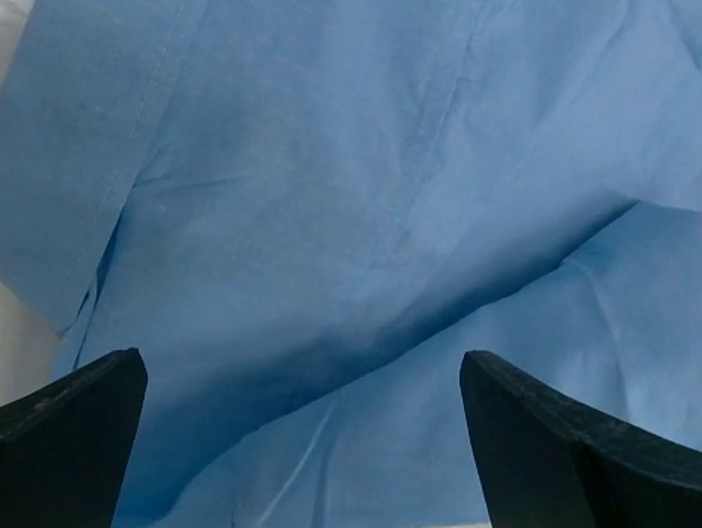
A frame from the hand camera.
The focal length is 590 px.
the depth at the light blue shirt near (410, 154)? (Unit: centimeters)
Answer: 23.5
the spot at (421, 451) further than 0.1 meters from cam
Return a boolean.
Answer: True
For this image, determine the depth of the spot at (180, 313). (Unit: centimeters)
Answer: 20.6
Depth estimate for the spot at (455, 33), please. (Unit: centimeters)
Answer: 23.1
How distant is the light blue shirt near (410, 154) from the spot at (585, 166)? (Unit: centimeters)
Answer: 10.7
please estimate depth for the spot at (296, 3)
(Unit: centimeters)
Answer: 19.9
